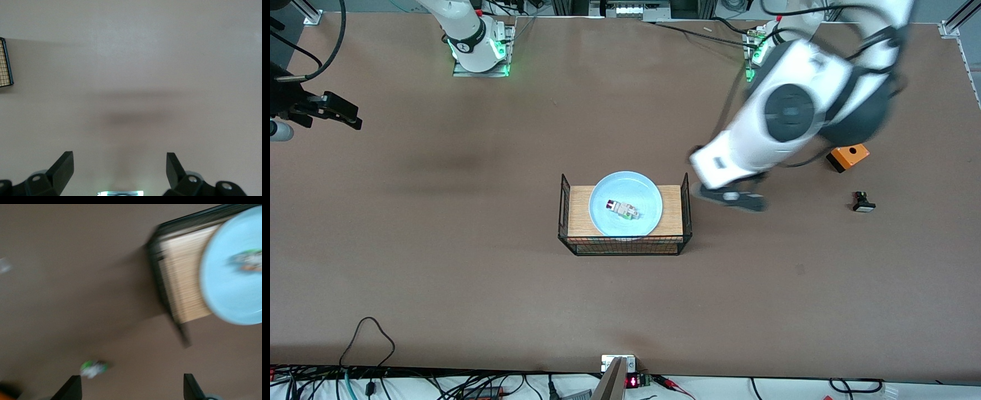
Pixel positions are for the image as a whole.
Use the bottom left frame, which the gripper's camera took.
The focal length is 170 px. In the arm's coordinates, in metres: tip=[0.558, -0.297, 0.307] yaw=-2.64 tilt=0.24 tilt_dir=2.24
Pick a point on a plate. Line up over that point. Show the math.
Plate: at (241, 293)
Going straight down, the gripper lands at: (135, 299)
Offset right in the picture: about 0.185 m
Offset up in the picture: about 0.046 m
Picture right, in the arm's axes = (cos(yaw), sin(yaw)) = (cos(-2.64), sin(-2.64)) = (-0.877, -0.481)
Picture up, in the arm's axes = (-sin(yaw), cos(yaw)) = (0.481, -0.877)
Move = offset right * picture right + offset up * picture up = 0.185 * (-0.877, -0.481) + 0.046 * (0.481, -0.877) = (-0.140, -0.129) m
New position = tip + move = (0.558, -0.297) + (-0.140, -0.129) = (0.418, -0.426) m
Length of the move = sqrt((-0.140)^2 + (-0.129)^2) = 0.190 m
Lined up to begin with (within 0.02 m)? 0.190 >= 0.02, so no
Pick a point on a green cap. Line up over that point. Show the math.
Green cap: at (86, 365)
Going straight down, the gripper lands at: (135, 299)
Offset right in the picture: about -0.147 m
Offset up in the picture: about -0.183 m
Picture right, in the arm's axes = (cos(yaw), sin(yaw)) = (cos(-2.64), sin(-2.64)) = (-0.877, -0.481)
Picture up, in the arm's axes = (-sin(yaw), cos(yaw)) = (0.481, -0.877)
Move = offset right * picture right + offset up * picture up = -0.147 * (-0.877, -0.481) + (-0.183) * (0.481, -0.877) = (0.041, 0.231) m
New position = tip + move = (0.558, -0.297) + (0.041, 0.231) = (0.599, -0.066) m
Length of the move = sqrt(0.041^2 + 0.231^2) = 0.235 m
Lined up to begin with (within 0.02 m)? 0.235 >= 0.02, so no
